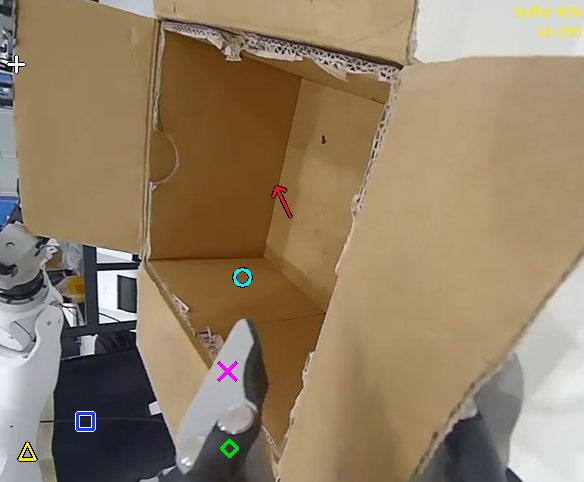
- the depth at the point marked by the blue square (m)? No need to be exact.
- approximately 0.89 m
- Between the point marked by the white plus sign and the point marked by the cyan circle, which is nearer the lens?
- the point marked by the white plus sign
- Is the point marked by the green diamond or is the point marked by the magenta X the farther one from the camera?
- the point marked by the magenta X
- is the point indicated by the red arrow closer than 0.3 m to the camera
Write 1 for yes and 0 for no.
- 0
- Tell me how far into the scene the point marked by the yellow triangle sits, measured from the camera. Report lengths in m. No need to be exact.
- approximately 0.58 m
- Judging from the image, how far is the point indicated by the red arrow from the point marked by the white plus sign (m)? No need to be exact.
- approximately 0.27 m
